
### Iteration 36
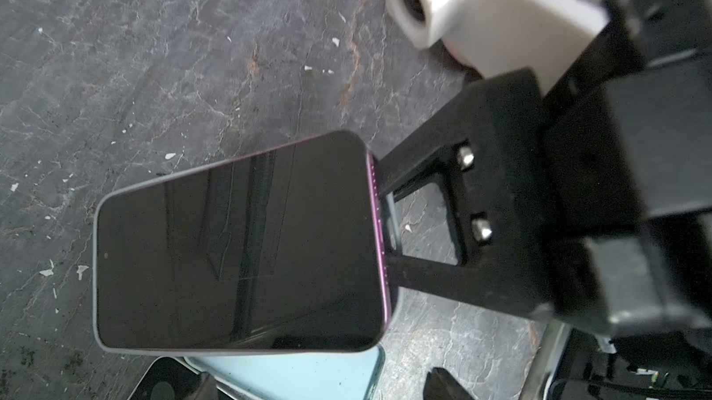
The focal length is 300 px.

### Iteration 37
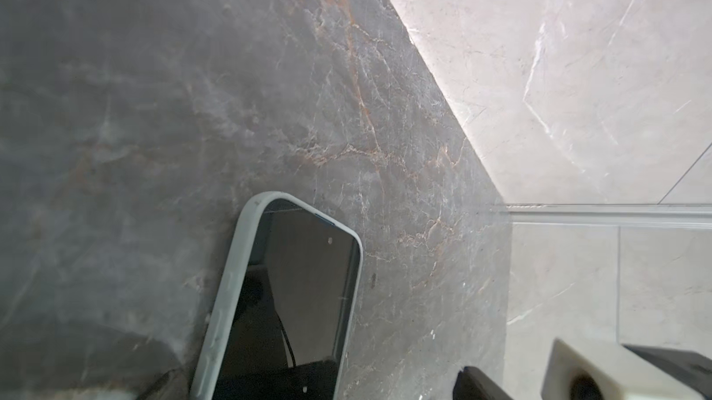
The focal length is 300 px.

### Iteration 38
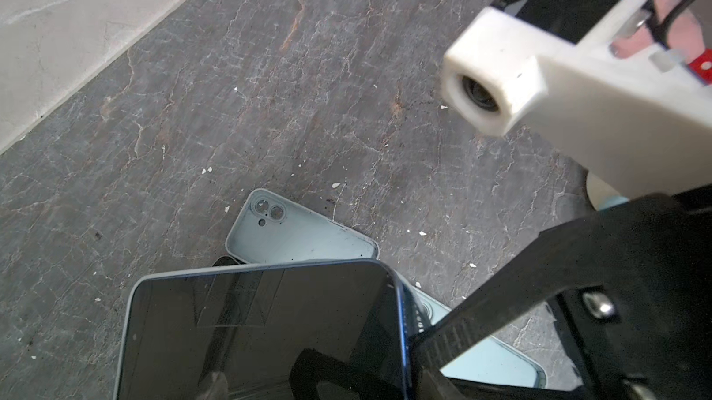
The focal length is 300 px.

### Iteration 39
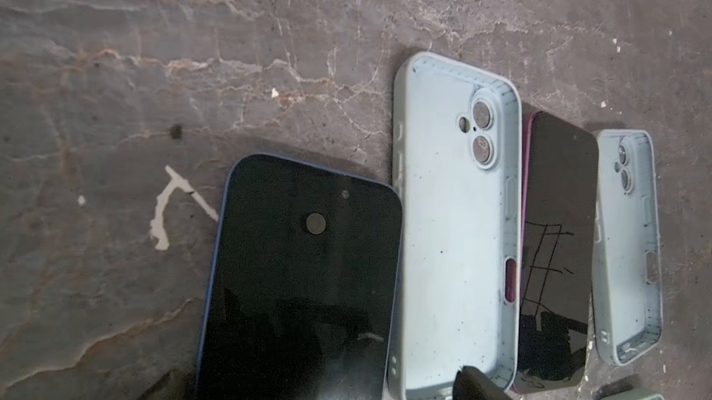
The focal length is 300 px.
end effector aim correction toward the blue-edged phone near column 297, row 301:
left: 8 millimeters; up: 16 millimeters
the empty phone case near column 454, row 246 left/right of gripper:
right
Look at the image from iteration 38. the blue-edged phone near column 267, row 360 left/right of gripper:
left
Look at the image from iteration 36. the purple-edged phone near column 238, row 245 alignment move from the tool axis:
left: 34 millimeters; up: 25 millimeters
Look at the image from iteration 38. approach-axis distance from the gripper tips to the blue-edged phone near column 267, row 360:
21 millimeters
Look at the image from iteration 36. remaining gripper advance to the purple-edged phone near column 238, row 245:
45 millimeters
